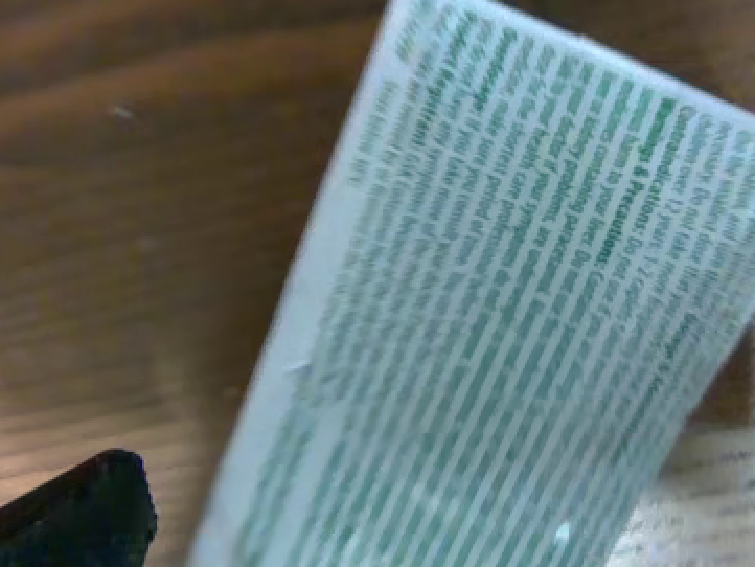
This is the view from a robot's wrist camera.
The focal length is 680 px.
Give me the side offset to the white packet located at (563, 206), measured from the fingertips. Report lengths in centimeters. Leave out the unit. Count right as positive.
1.2

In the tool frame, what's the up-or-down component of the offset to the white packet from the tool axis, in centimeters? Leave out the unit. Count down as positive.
-4.4

